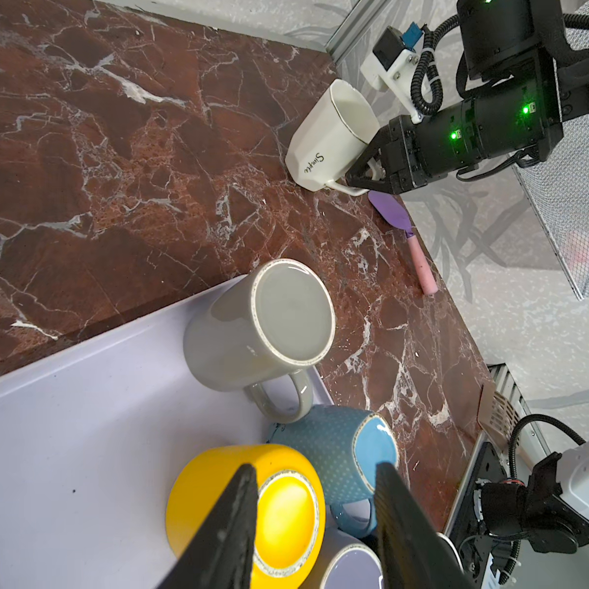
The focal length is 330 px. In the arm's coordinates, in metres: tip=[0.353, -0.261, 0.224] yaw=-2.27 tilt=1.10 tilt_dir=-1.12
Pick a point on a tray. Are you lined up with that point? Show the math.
Tray: pixel (48, 461)
Spot straight below the gripper: (133, 484)
Gap right in the picture ≈ -0.053 m
Gap up in the picture ≈ 0.014 m
Picture right, in the arm's axes = (cos(yaw), sin(yaw)) = (cos(-2.27), sin(-2.27)) = (-0.644, -0.765)
Picture up, in the arm's axes = (-sin(yaw), cos(yaw)) = (0.765, -0.644)
Move = gap right × picture right + gap up × picture up = -0.053 × (-0.644, -0.765) + 0.014 × (0.765, -0.644) = (0.045, 0.032) m
Goal = tip + move = (0.353, -0.261) + (0.045, 0.032) = (0.398, -0.229) m
Distance to move = √(0.045² + 0.032²) = 0.055 m
Lined up (within 0.02 m)? 0.055 ≥ 0.02, so no
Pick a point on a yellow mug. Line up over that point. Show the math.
Yellow mug: pixel (290, 506)
Spot straight below the gripper: (133, 484)
Gap right in the picture ≈ 0.070 m
Gap up in the picture ≈ -0.012 m
Picture right, in the arm's axes = (cos(yaw), sin(yaw)) = (cos(-2.27), sin(-2.27)) = (-0.644, -0.765)
Picture up, in the arm's axes = (-sin(yaw), cos(yaw)) = (0.765, -0.644)
Move = gap right × picture right + gap up × picture up = 0.070 × (-0.644, -0.765) + (-0.012) × (0.765, -0.644) = (-0.054, -0.046) m
Goal = tip + move = (0.353, -0.261) + (-0.054, -0.046) = (0.299, -0.307) m
Distance to move = √((-0.054)² + (-0.046)²) = 0.071 m
Lined up already (within 0.02 m)? 0.071 ≥ 0.02, so no
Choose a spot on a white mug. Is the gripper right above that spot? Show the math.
White mug: pixel (336, 131)
Spot straight below the gripper: (133, 484)
Gap right in the picture ≈ 0.110 m
Gap up in the picture ≈ 0.325 m
Picture right, in the arm's axes = (cos(yaw), sin(yaw)) = (cos(-2.27), sin(-2.27)) = (-0.644, -0.765)
Picture up, in the arm's axes = (-sin(yaw), cos(yaw)) = (0.765, -0.644)
Move = gap right × picture right + gap up × picture up = 0.110 × (-0.644, -0.765) + 0.325 × (0.765, -0.644) = (0.178, -0.293) m
Goal = tip + move = (0.353, -0.261) + (0.178, -0.293) = (0.531, -0.554) m
Distance to move = √(0.178² + (-0.293)²) = 0.343 m
Lined up (within 0.02 m)? 0.343 ≥ 0.02, so no
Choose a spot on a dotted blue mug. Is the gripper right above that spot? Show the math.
Dotted blue mug: pixel (342, 438)
Spot straight below the gripper: (133, 484)
Gap right in the picture ≈ 0.120 m
Gap up in the picture ≈ 0.028 m
Picture right, in the arm's axes = (cos(yaw), sin(yaw)) = (cos(-2.27), sin(-2.27)) = (-0.644, -0.765)
Picture up, in the arm's axes = (-sin(yaw), cos(yaw)) = (0.765, -0.644)
Move = gap right × picture right + gap up × picture up = 0.120 × (-0.644, -0.765) + 0.028 × (0.765, -0.644) = (-0.056, -0.110) m
Goal = tip + move = (0.353, -0.261) + (-0.056, -0.110) = (0.297, -0.371) m
Distance to move = √((-0.056)² + (-0.110)²) = 0.123 m
Lined up (within 0.02 m)? 0.123 ≥ 0.02, so no
